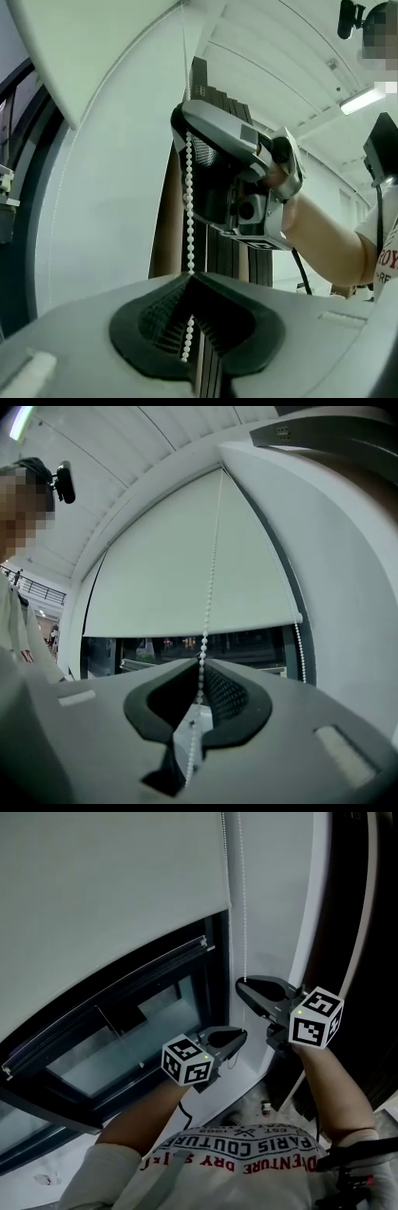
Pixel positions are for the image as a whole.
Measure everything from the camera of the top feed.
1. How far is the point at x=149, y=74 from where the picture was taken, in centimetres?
Around 32.6 centimetres.
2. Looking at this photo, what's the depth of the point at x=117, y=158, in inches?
Close to 10.4 inches.
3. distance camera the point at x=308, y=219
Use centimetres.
Roughly 17.6 centimetres.
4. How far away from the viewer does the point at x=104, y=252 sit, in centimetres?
22.7 centimetres or so.
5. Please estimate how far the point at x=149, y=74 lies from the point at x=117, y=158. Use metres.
About 0.284 metres.
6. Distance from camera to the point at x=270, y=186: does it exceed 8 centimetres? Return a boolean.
True
